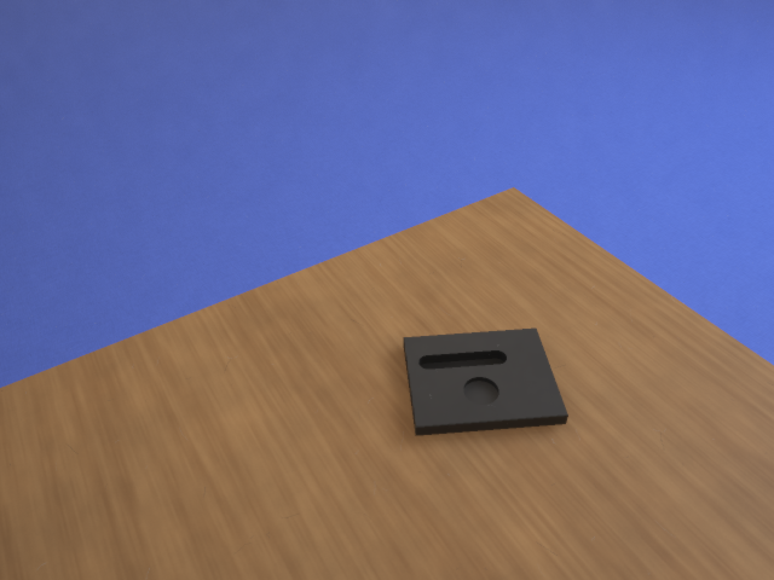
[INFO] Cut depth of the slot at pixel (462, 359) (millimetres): 8
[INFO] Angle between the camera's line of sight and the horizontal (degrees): 42
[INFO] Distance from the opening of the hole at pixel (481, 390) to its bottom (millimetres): 4
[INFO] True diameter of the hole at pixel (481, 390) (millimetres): 23
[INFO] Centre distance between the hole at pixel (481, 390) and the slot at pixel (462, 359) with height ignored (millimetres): 29
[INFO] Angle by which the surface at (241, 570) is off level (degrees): 0
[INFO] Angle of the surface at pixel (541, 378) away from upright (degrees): 90
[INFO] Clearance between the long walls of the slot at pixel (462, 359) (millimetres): 13
